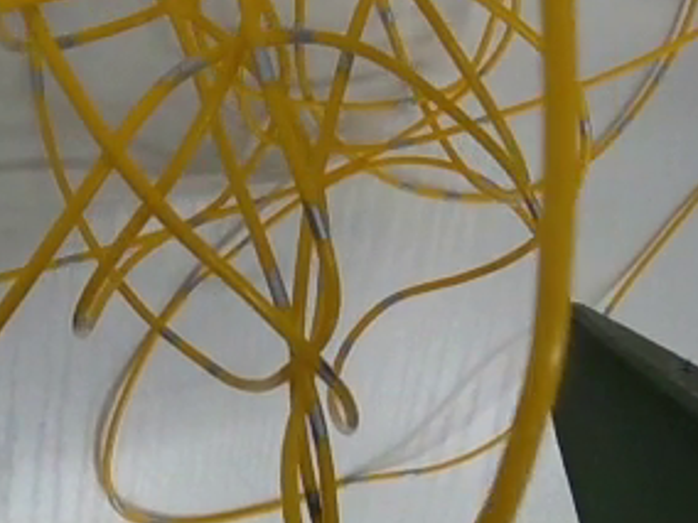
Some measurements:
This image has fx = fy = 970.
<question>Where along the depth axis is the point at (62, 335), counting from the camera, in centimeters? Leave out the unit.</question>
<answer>16.1</answer>
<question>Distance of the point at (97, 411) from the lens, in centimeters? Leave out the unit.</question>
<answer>17.1</answer>
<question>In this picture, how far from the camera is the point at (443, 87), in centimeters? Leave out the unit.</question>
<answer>17.8</answer>
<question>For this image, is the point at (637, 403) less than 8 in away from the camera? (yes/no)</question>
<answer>Yes.</answer>
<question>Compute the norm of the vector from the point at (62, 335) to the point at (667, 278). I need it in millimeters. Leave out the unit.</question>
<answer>147</answer>
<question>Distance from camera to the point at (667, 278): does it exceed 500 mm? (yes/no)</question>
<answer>No.</answer>
